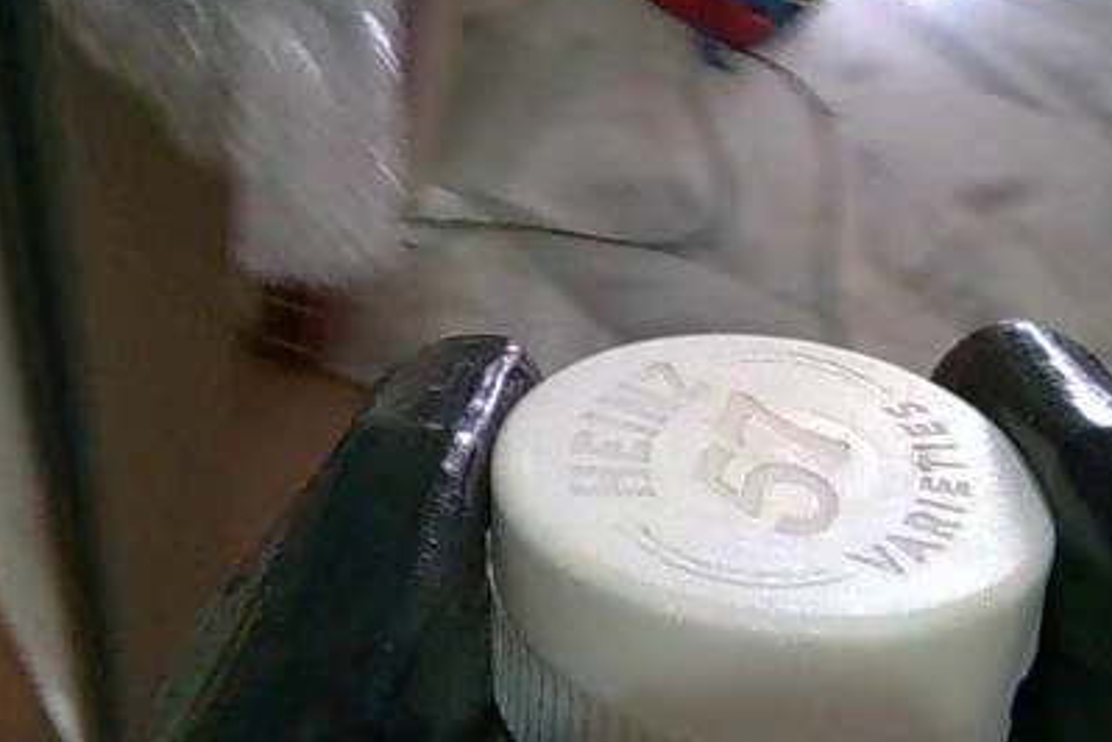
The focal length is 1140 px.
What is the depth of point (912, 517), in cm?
7.2
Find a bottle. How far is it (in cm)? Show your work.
Pixel: (773, 553)
Edge pixels: (494, 662), (1029, 662)
Span in pixels = 1029 - 494 = 535 px
True span ~ 3.4 cm
Distance from the camera = focal length * true span / span in pixels = 1140 * 3.4 / 535 = 7.2 cm
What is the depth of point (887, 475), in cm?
7.6
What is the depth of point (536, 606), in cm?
6.9
